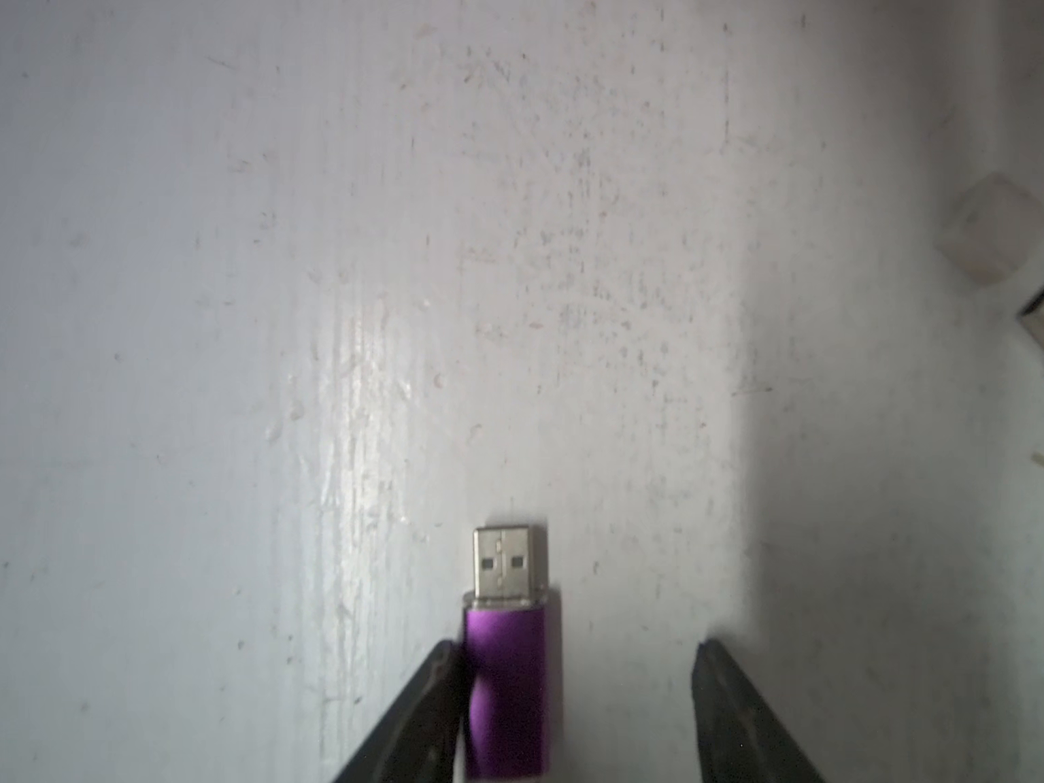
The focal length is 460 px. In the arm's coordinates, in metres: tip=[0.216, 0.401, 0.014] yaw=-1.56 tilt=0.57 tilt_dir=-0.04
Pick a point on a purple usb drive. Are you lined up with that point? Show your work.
Purple usb drive: at (504, 692)
Where the gripper would land: (582, 657)
Gap right in the picture ≈ -0.016 m
Gap up in the picture ≈ -0.004 m
Picture right, in the arm's axes = (cos(yaw), sin(yaw)) = (cos(-1.56), sin(-1.56)) = (0.011, -1.000)
Picture up, in the arm's axes = (-sin(yaw), cos(yaw)) = (1.000, 0.011)
Move = gap right · picture right + gap up · picture up = -0.016 · (0.011, -1.000) + (-0.004) · (1.000, 0.011) = (-0.004, 0.016) m
Goal = tip + move = (0.216, 0.401) + (-0.004, 0.016) = (0.212, 0.417) m
Length of the move = √((-0.004)² + 0.016²) = 0.016 m
Lined up (within 0.02 m)? 0.016 < 0.02, so yes
